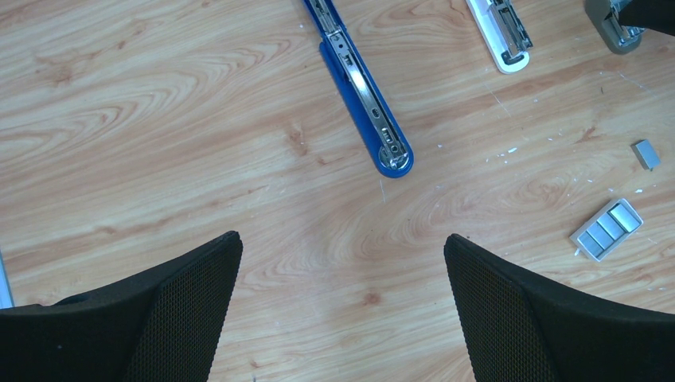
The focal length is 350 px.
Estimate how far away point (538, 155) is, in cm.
33.2
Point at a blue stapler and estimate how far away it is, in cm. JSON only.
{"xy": [388, 146], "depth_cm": 31.1}
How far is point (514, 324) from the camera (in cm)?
8.7
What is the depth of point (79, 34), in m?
0.35
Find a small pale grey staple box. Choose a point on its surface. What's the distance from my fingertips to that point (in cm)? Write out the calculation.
Where the fingertips would meet: pixel (341, 237), depth: about 14.9 cm
Small pale grey staple box: pixel (612, 224), depth: about 31.8 cm
Forward = object depth - fingertip depth = 31.8 - 14.9 = 16.9 cm
Right of the fingertips: about 25.2 cm
Down from the fingertips: about 1.0 cm
Straight-line distance = sqrt(forward^2 + right^2 + down^2) = sqrt(16.9^2 + 25.2^2 + 1.0^2) = 30.4 cm
